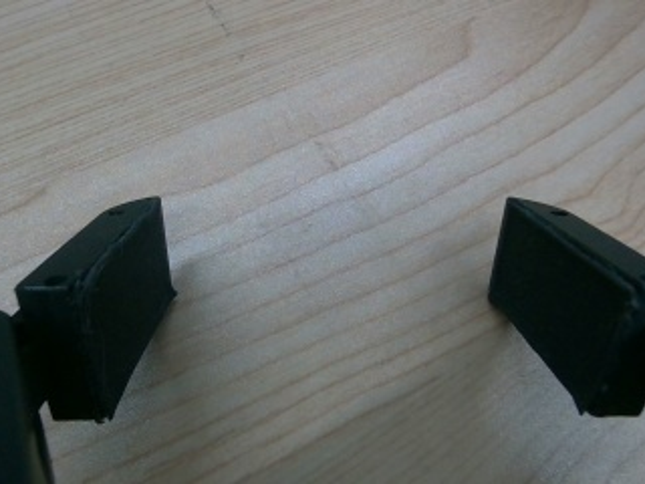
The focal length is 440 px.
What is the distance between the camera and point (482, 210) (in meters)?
0.122

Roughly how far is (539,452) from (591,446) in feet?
0.041

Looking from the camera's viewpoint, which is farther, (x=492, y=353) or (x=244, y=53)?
(x=244, y=53)

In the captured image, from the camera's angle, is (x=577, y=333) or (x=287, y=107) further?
(x=287, y=107)

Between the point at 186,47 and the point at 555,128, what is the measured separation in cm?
11.7

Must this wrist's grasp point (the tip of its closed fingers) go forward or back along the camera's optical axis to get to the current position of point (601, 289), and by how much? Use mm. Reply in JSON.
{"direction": "back", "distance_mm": 35}

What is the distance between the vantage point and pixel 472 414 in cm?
10.1

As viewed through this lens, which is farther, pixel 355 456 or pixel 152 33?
pixel 152 33

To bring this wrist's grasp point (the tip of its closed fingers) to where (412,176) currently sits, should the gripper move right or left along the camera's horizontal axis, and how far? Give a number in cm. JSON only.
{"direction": "right", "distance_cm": 2.4}

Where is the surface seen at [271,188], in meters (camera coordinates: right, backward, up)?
(-0.014, -0.121, 0.015)

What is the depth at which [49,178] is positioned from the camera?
11.8 cm

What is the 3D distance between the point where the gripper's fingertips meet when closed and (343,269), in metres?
0.013

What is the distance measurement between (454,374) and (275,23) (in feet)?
0.396

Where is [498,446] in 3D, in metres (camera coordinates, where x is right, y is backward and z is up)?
(0.040, -0.099, -0.046)

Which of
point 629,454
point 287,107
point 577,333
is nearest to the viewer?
point 577,333

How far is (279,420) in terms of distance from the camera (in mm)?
98

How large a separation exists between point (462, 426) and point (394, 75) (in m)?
0.102

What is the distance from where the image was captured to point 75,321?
0.063 meters

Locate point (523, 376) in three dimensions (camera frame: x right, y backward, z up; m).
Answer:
(0.048, -0.105, -0.032)

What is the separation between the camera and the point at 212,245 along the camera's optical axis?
113 millimetres

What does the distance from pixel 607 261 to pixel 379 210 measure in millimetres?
58

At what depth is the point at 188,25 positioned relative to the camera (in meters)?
0.142

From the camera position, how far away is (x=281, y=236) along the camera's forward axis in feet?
0.378

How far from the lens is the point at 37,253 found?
0.359 feet

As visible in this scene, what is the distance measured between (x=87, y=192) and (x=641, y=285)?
12.4 centimetres

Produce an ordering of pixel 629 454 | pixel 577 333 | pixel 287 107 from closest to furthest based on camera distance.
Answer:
pixel 577 333
pixel 629 454
pixel 287 107

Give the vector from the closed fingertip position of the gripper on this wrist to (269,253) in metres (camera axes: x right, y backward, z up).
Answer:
(-0.015, -0.005, -0.007)
